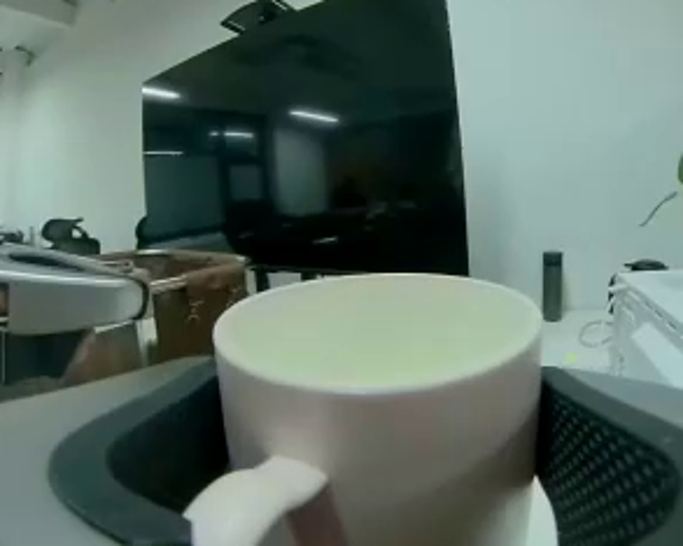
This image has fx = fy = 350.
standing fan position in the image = standing fan not found
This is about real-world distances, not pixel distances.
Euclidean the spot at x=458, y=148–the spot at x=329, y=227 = 360 mm
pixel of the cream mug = x=388, y=465
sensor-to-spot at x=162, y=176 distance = 1216 mm
